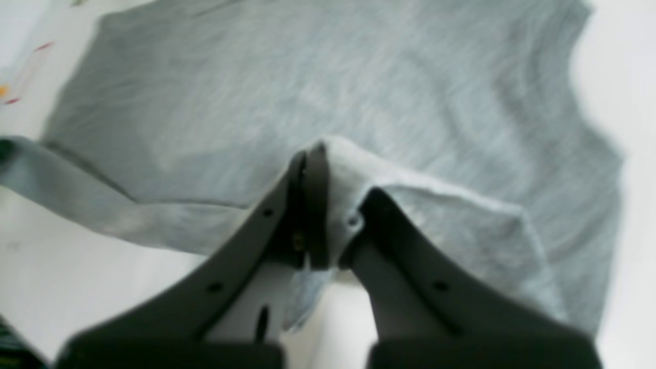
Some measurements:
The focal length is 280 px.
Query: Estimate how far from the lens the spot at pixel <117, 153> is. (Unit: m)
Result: 0.365
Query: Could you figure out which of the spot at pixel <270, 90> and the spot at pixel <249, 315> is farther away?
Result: spot at pixel <270, 90>
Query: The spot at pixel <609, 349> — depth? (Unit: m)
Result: 0.159
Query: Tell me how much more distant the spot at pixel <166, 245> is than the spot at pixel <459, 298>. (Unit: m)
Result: 0.229
